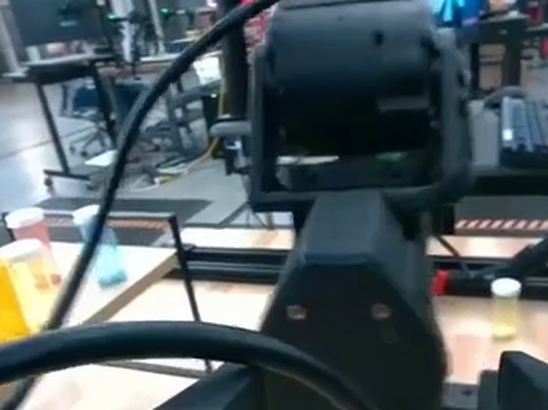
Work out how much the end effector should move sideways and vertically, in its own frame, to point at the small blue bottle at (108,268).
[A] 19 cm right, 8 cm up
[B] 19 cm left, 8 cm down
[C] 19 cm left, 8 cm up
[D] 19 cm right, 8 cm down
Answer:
B
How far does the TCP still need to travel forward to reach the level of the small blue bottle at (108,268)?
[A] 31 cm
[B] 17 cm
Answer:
A
